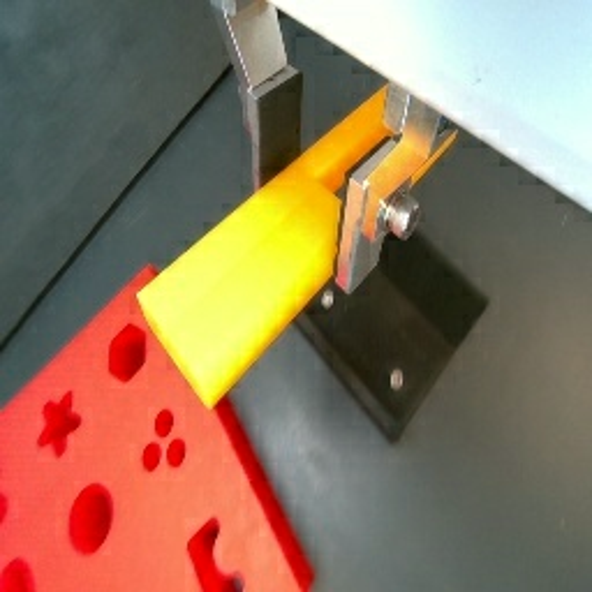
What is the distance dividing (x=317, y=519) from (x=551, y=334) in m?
0.21

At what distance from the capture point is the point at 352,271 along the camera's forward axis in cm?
13.2

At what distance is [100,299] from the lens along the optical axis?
37.3cm

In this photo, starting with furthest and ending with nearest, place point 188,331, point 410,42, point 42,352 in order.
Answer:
point 42,352 → point 188,331 → point 410,42

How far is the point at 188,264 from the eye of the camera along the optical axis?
0.438 ft

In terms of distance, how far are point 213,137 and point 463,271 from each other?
0.889ft

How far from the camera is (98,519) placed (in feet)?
0.95

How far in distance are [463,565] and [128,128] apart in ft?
1.39

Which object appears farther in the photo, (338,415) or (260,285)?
(338,415)

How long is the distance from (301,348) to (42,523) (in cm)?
22.7

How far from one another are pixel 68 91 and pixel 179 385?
9.93 inches

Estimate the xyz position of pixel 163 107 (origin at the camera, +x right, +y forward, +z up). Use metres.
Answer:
(-0.136, 0.388, 0.154)

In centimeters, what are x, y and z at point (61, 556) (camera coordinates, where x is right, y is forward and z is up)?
(-17.0, 26.7, -14.4)

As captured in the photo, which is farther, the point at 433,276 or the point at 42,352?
the point at 42,352

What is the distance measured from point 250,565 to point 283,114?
213 millimetres

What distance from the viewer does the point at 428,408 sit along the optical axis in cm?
28.7

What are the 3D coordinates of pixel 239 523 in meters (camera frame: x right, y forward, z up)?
(-0.034, 0.248, -0.116)

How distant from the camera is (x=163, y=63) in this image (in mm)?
378

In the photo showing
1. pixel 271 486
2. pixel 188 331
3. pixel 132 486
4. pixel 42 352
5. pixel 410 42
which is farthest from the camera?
pixel 42 352

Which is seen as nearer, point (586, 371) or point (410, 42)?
point (410, 42)

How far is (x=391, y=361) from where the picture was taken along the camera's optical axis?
0.29 meters

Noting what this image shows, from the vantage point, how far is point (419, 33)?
6.9 cm

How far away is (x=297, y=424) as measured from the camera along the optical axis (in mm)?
305
